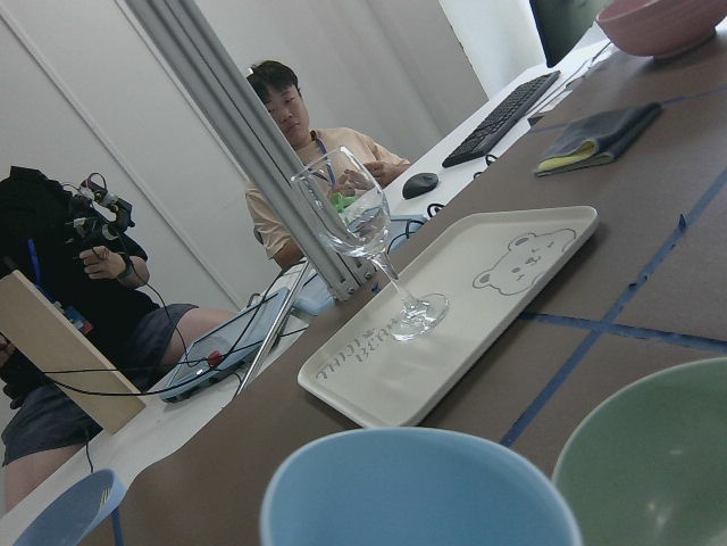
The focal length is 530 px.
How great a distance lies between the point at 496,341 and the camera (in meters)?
0.41

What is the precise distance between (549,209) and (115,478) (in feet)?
2.13

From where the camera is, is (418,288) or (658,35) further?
(658,35)

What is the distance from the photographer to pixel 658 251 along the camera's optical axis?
0.38 m

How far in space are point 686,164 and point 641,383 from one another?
0.29m

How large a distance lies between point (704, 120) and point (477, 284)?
10.03 inches

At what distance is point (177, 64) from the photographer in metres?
0.60

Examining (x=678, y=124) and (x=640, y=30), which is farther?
(x=640, y=30)

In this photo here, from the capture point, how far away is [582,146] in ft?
1.91

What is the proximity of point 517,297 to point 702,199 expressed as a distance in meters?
0.15

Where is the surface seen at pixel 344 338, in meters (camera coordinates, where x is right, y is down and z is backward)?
(-0.021, 0.068, -0.574)

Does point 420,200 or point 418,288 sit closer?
point 418,288

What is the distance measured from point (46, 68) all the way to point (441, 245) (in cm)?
217.5

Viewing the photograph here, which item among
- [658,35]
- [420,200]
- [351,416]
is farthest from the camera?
[420,200]

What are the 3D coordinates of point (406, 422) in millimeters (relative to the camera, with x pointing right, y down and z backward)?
(31, 107, -387)

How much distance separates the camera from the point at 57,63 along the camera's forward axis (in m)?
2.14

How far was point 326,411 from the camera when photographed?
1.601ft

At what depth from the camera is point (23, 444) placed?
127.0 cm

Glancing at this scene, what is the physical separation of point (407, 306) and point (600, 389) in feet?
0.79

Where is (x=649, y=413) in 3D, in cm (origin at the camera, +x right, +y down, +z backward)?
(13.0, 6.3, -24.1)

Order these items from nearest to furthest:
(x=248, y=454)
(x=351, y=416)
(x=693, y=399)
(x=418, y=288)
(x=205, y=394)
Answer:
(x=693, y=399)
(x=351, y=416)
(x=248, y=454)
(x=418, y=288)
(x=205, y=394)

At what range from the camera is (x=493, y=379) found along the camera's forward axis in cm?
38.4

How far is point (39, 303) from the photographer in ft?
3.53
